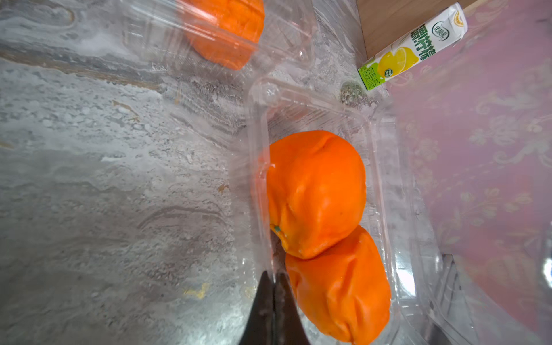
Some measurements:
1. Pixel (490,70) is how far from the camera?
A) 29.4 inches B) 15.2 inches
B) 15.2 inches
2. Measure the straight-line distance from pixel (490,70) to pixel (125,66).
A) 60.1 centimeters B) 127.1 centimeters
A) 60.1 centimeters
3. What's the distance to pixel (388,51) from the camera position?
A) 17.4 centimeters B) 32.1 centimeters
B) 32.1 centimeters
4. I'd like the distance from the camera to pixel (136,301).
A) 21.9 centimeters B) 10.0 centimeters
B) 10.0 centimeters
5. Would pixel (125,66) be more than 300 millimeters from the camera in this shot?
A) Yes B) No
B) No
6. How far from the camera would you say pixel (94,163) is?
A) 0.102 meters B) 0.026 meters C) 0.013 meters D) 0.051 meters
A) 0.102 meters
